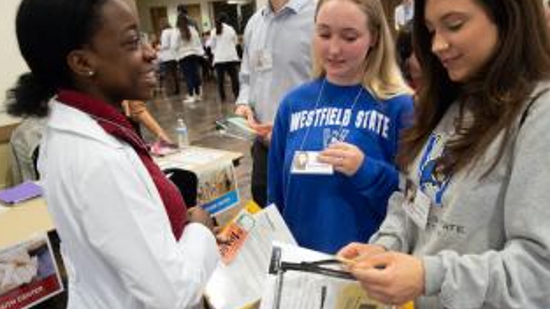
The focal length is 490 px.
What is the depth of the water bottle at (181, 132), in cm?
333.4
